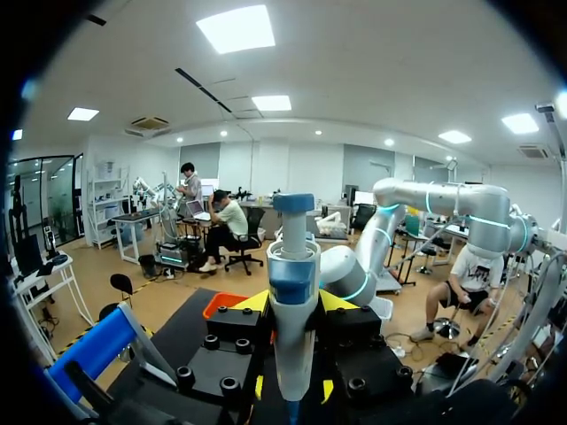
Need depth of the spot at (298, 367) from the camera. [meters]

0.089 m.

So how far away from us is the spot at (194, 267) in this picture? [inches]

93.1 in, roughly.

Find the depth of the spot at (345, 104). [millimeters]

It's about 2569 mm away.

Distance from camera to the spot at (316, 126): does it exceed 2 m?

Yes.

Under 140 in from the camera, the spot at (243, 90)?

Yes.

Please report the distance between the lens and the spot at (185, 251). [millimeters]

Approximately 2343 mm.

